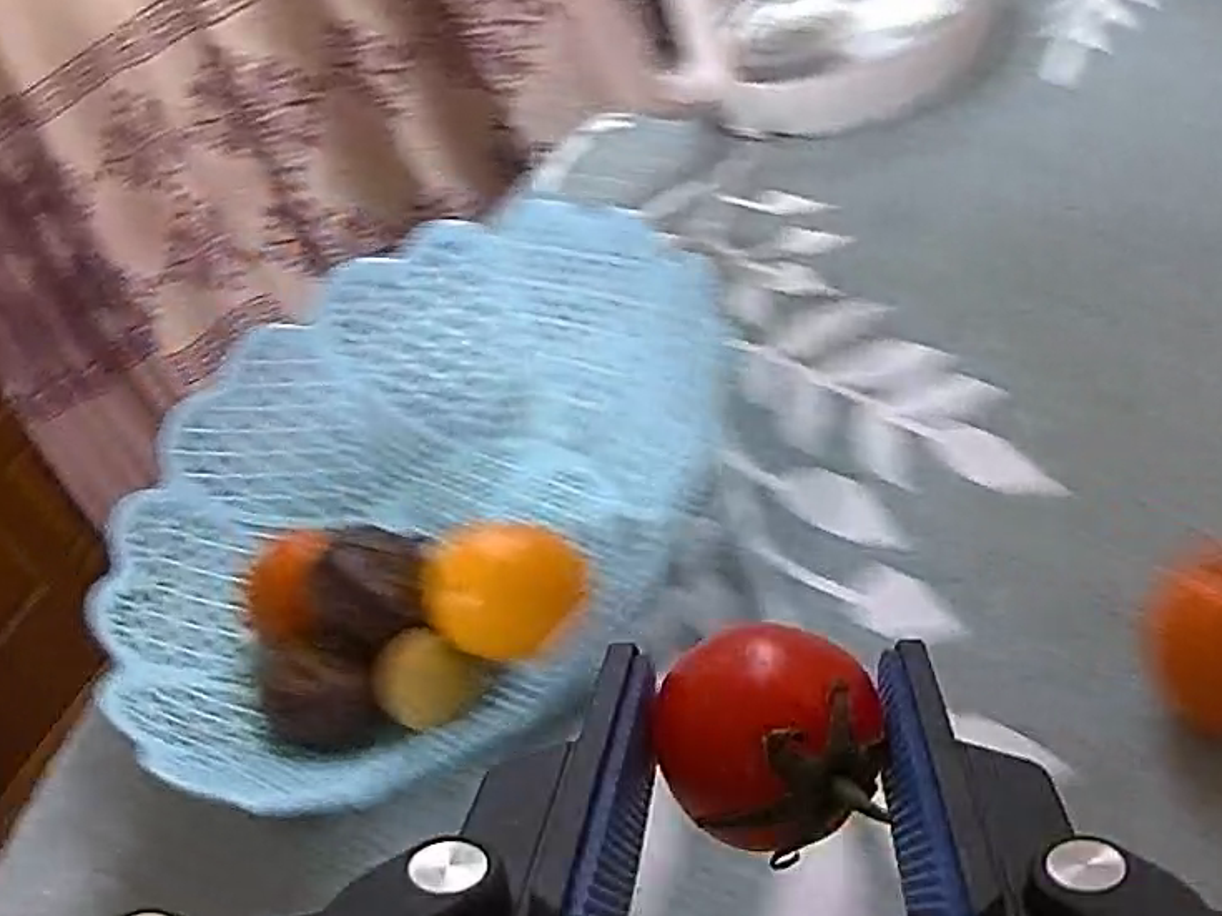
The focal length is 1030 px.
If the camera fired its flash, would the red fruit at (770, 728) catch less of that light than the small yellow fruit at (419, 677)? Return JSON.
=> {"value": "no"}
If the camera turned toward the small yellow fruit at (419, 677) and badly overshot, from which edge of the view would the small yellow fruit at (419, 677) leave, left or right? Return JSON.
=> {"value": "right"}
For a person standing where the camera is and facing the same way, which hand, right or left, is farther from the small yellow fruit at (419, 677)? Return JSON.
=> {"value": "right"}
